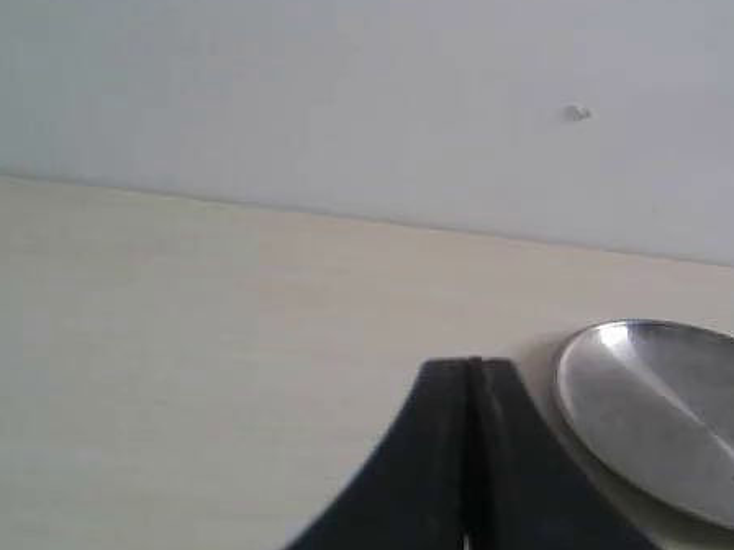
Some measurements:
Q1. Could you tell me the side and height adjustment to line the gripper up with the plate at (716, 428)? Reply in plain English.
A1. 153 mm to the right and 235 mm down.

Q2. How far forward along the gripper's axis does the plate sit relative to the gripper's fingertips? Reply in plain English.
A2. That'd be 320 mm.

